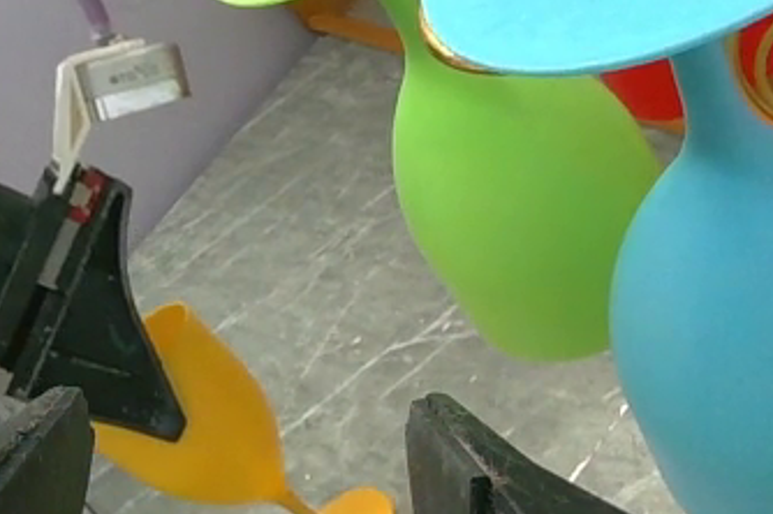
Seen from the wrist camera, the stem located at (396, 5) is offset from the fingertips by 0.032m to the right.
